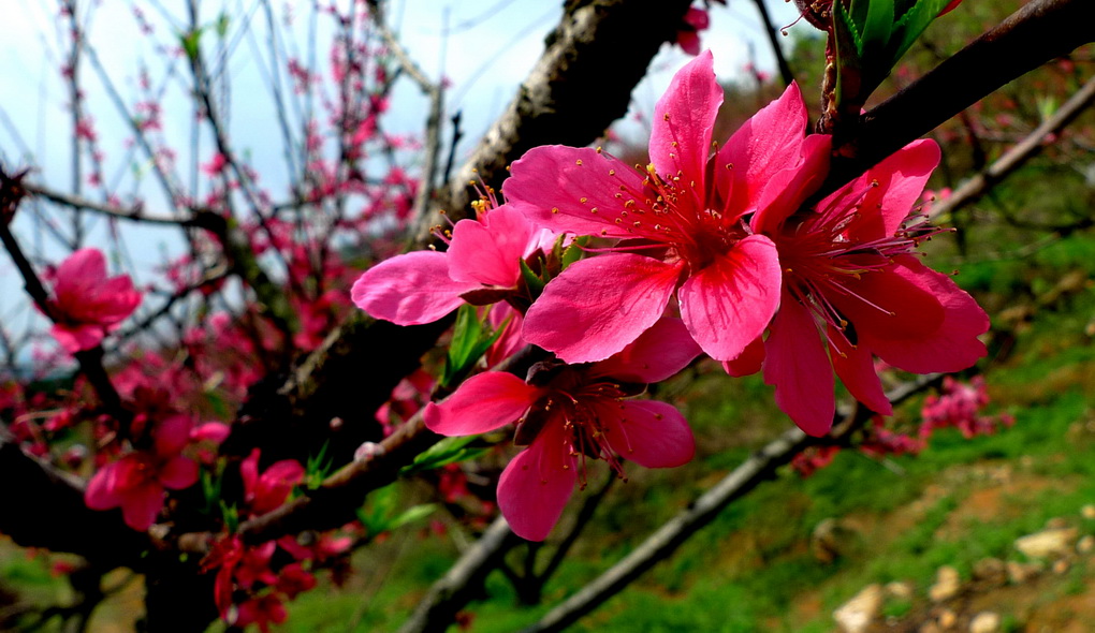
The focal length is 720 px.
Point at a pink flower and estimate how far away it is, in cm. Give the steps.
Pixel: (669, 223)
Edge pixels: (525, 335), (805, 120)
Apparent size = √((805 − 525)² + (335 − 120)²) = 353 px
True size ≈ 4.6 cm
Depth = focal length × true size ÷ apparent size = 720 × 4.6 ÷ 353 = 9.4 cm
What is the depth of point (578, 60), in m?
0.145
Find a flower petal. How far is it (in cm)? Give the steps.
Pixel: (600, 306)
Edge pixels: (526, 339), (680, 268)
Apparent size = √((680 − 526)² + (339 − 268)²) = 170 px
True size ≈ 2.1 cm
Depth = focal length × true size ÷ apparent size = 720 × 2.1 ÷ 170 = 8.9 cm
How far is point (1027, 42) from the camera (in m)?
0.075
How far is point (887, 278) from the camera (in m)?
0.094
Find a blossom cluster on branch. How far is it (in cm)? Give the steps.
Pixel: (686, 289)
Edge pixels: (366, 311), (931, 232)
Apparent size = √((931 − 366)² + (311 − 232)²) = 570 px
True size ≈ 7.6 cm
Depth = focal length × true size ÷ apparent size = 720 × 7.6 ÷ 570 = 9.6 cm
